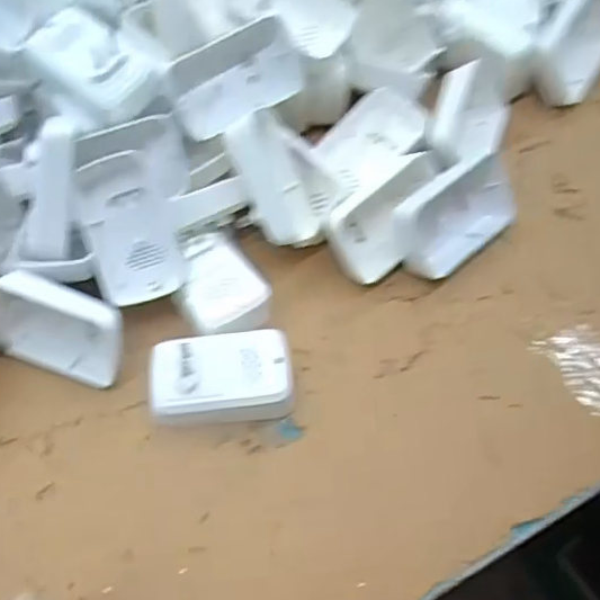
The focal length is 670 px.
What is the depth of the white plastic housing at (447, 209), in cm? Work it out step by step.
Endpoints: (403, 256), (508, 175)
Physical size ≈ 9.6 cm
Size in pixels = sqrt((508 - 403)^2 + (256 - 175)^2) = 133 px
Depth = focal length * physical size / size in pixels = 670 * 9.6 / 133 = 48.4 cm
